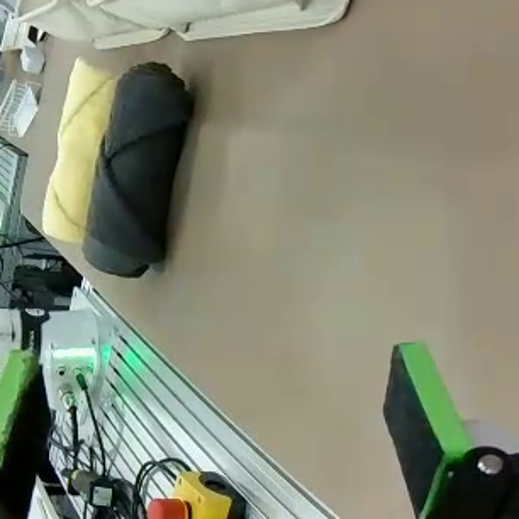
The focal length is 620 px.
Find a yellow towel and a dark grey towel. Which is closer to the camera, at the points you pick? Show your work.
Yellow towel: at (92, 87), depth ≈ 71.8 cm
Dark grey towel: at (151, 107), depth ≈ 57.2 cm
Compare the depths: 57.2 < 71.8
Closer: dark grey towel
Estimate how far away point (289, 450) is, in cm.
41.4
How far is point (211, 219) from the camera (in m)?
0.551
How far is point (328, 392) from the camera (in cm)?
39.3
